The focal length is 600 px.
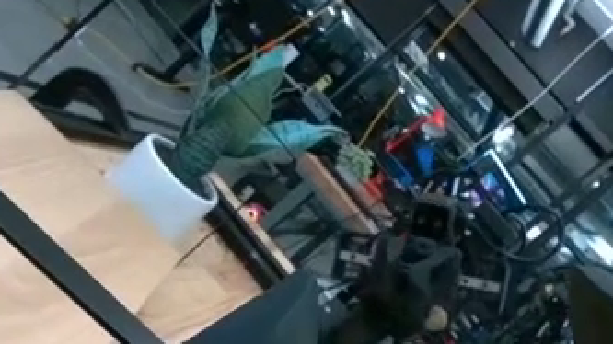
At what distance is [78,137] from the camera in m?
0.677

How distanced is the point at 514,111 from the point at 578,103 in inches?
16.78

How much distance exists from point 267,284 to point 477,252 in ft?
0.940

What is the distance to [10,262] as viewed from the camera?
14.33 inches

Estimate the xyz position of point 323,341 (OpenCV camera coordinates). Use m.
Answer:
(0.023, 0.220, 0.772)

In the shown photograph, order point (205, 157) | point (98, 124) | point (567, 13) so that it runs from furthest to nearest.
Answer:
1. point (567, 13)
2. point (98, 124)
3. point (205, 157)

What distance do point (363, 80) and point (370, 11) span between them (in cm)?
43.4

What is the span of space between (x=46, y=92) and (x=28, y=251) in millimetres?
628

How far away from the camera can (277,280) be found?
31.43 inches

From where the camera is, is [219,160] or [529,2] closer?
[219,160]

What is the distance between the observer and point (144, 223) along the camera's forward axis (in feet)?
1.771

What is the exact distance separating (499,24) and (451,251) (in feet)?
11.224

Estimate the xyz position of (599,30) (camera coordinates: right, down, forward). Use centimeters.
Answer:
(187.5, -91.3, 363.5)

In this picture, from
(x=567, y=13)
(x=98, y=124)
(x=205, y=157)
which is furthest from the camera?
(x=567, y=13)

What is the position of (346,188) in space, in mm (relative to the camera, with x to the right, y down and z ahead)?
(152, 61, 2156)

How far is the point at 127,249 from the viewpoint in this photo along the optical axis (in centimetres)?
48.4

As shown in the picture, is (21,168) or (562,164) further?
(562,164)

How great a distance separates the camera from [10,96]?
526 millimetres

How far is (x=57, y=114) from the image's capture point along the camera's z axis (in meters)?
0.666

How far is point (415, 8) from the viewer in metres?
3.721

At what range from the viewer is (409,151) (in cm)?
320.7

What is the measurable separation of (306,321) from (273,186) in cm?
259.5

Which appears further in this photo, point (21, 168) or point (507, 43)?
point (507, 43)
